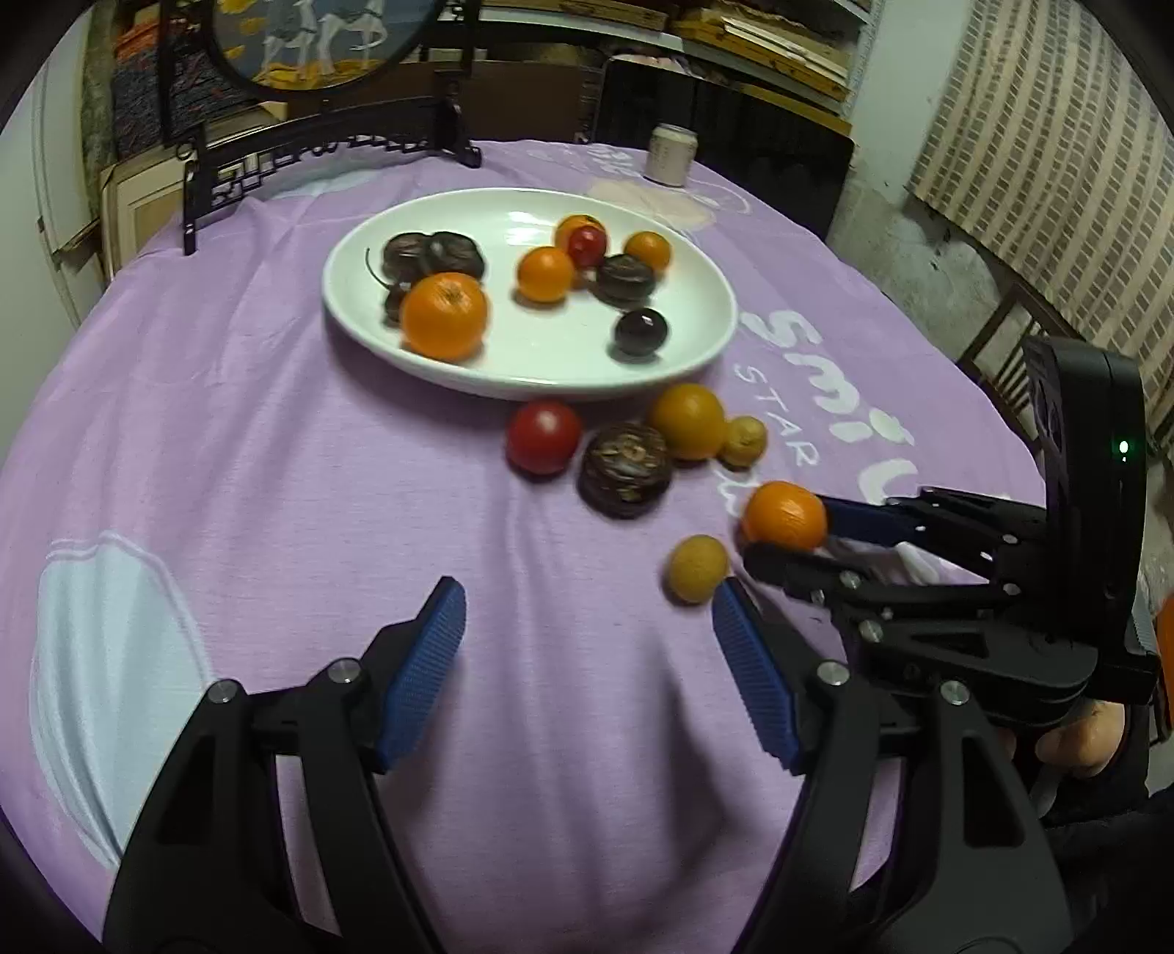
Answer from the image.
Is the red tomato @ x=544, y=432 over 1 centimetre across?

Yes.

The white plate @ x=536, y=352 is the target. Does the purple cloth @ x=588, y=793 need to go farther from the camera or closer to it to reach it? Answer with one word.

farther

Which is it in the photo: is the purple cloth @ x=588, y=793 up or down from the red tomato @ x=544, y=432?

down

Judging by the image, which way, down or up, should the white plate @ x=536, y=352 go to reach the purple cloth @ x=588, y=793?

down

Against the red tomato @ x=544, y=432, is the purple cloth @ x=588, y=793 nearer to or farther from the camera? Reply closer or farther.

closer

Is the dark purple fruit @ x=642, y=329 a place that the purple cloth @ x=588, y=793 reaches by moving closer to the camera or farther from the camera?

farther

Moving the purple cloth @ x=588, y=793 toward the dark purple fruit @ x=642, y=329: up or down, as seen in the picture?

up

